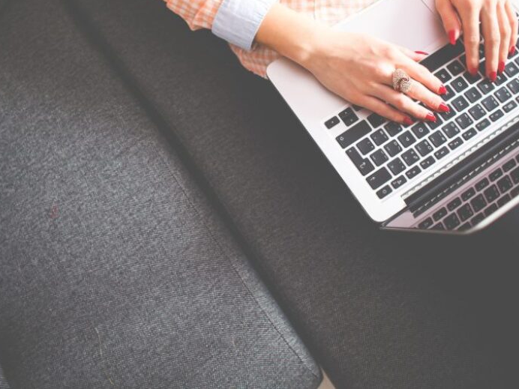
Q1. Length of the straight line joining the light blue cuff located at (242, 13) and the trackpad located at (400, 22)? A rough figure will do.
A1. About 18 cm, straight-line.

